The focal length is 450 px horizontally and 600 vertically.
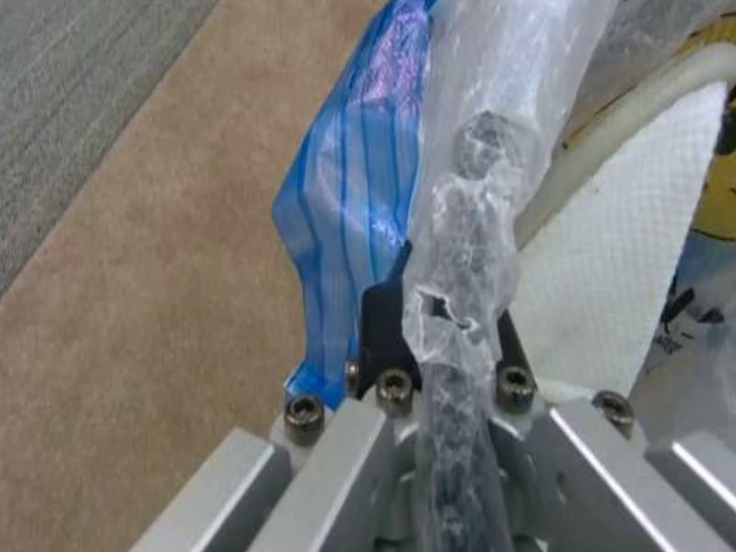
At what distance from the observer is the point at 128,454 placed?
0.404 metres

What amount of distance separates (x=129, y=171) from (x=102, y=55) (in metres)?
0.182

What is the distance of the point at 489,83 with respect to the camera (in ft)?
0.326

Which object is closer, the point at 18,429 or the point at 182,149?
the point at 18,429

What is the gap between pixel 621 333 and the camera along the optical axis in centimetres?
16.1

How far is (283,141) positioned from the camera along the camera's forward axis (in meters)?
0.596

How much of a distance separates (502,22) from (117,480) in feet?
1.388

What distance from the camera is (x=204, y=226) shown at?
522 mm

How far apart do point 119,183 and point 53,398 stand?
0.674 feet

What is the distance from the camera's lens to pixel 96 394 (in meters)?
0.424

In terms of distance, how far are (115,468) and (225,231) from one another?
8.49 inches

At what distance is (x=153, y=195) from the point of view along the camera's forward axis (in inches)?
21.06

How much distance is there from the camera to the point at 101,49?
2.104 ft

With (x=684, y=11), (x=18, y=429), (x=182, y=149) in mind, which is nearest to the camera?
(x=684, y=11)

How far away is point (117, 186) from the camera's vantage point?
0.537 metres

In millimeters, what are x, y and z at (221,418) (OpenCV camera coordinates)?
(-138, 101, 426)

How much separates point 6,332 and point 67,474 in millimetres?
137

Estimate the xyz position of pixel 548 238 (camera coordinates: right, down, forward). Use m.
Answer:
(0.062, -0.010, 0.153)

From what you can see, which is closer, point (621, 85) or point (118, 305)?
point (621, 85)

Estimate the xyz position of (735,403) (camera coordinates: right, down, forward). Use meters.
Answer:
(0.153, 0.040, 0.180)

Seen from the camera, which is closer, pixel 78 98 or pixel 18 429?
pixel 18 429

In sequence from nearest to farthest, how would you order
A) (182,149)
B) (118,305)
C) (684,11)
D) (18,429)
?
(684,11) → (18,429) → (118,305) → (182,149)

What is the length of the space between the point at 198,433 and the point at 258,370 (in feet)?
0.228
